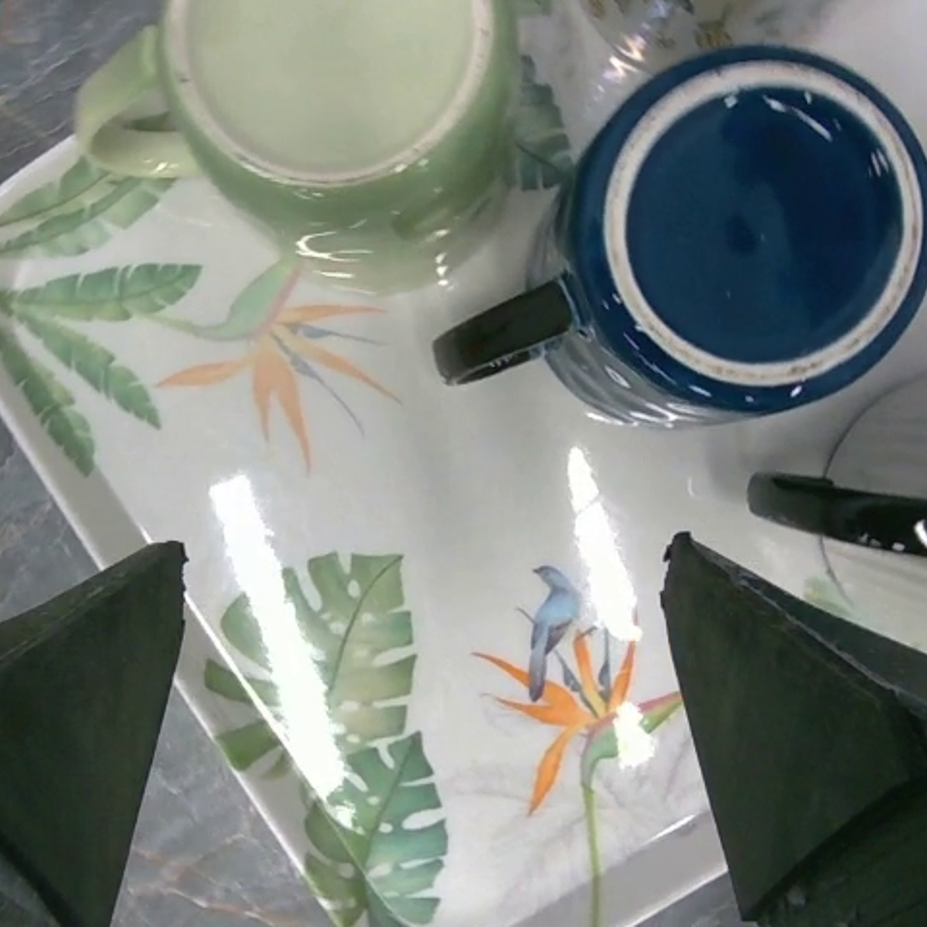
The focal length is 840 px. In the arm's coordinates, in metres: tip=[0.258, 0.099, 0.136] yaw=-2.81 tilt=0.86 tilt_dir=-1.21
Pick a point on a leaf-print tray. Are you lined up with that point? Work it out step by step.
Leaf-print tray: pixel (427, 526)
Going straight down, the gripper lands at: (441, 507)
Gap right in the image: about -0.004 m
Gap up in the image: about -0.006 m
Image right, in the arm's axes = (cos(yaw), sin(yaw)) = (cos(-2.81), sin(-2.81)) = (-0.946, -0.326)
Image up, in the arm's axes = (-sin(yaw), cos(yaw)) = (0.326, -0.946)
Move = gap right * image right + gap up * image up = -0.004 * (-0.946, -0.326) + (-0.006) * (0.326, -0.946) = (0.002, 0.007) m
Target = tip + move = (0.258, 0.099) + (0.002, 0.007) = (0.260, 0.106) m
Distance to move = sqrt(0.002^2 + 0.007^2) = 0.007 m
Lined up (within 0.02 m)? 0.007 < 0.02, so yes
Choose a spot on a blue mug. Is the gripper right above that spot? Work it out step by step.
Blue mug: pixel (734, 255)
Going straight down, the gripper lands at: (441, 507)
Gap right in the image: about 0.068 m
Gap up in the image: about 0.062 m
Image right, in the arm's axes = (cos(yaw), sin(yaw)) = (cos(-2.81), sin(-2.81)) = (-0.946, -0.326)
Image up, in the arm's axes = (-sin(yaw), cos(yaw)) = (0.326, -0.946)
Move = gap right * image right + gap up * image up = 0.068 * (-0.946, -0.326) + 0.062 * (0.326, -0.946) = (-0.044, -0.081) m
Target = tip + move = (0.258, 0.099) + (-0.044, -0.081) = (0.214, 0.018) m
Distance to move = sqrt((-0.044)^2 + (-0.081)^2) = 0.092 m
Lined up (within 0.02 m)? 0.092 >= 0.02, so no
